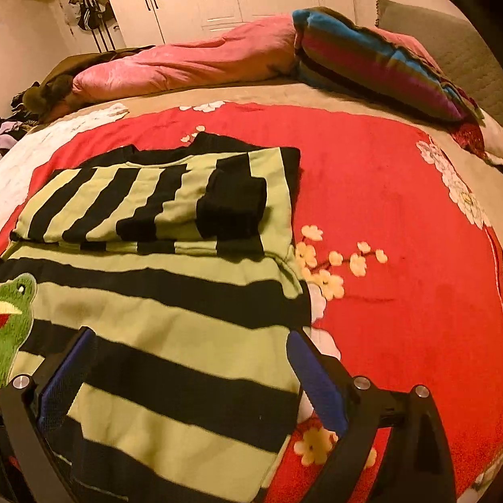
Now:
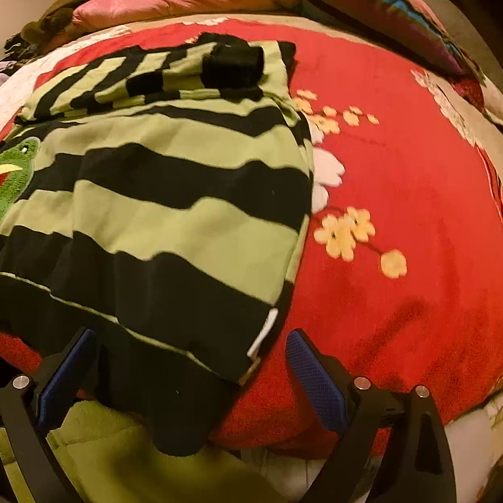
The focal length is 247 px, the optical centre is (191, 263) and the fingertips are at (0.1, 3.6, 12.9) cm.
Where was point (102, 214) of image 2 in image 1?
[106, 419]
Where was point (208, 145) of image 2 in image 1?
[202, 346]
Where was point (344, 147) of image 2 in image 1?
[346, 319]
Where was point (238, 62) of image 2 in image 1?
[236, 208]
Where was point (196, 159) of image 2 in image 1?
[190, 365]
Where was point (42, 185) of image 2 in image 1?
[44, 346]
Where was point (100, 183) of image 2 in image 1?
[100, 384]
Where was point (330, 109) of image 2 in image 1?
[337, 255]
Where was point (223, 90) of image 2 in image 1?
[221, 244]
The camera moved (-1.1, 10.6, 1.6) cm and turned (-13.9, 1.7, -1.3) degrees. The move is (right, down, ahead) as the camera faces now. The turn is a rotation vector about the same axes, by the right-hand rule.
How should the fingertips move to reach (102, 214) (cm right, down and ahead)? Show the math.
Match in image 1: (106, 419)
Lens distortion: too large to triangulate
Depth by eye ≈ 15.1 cm
Right of the camera ≈ -5.8 cm
Down from the camera ≈ -3.2 cm
From the fingertips = (right, down, depth) - fingertips = (-5.8, -3.2, 15.1) - (0.1, 3.6, 12.9) = (-5.9, -6.8, 2.2) cm
Between the fingers? no
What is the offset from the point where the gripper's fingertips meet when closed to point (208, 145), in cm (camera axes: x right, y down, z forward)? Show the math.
Match in image 1: (202, 346)
Lens distortion: too large to triangulate
Depth by eye ≈ 16.1 cm
Right of the camera ≈ 1.2 cm
Down from the camera ≈ -8.4 cm
From the fingertips = (right, down, depth) - fingertips = (1.2, -8.4, 16.1) - (0.1, 3.6, 12.9) = (1.1, -12.0, 3.2) cm
Between the fingers? no
